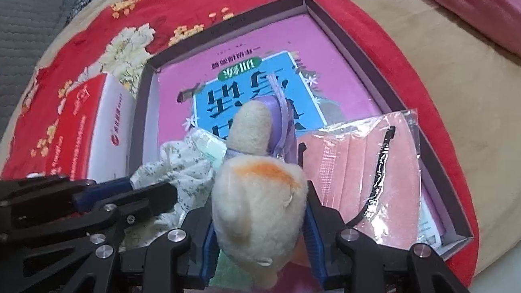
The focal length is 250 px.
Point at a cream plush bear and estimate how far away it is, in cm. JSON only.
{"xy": [258, 190], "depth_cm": 7.7}
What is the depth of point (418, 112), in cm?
17.2
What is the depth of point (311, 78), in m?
0.23
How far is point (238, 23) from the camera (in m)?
0.29
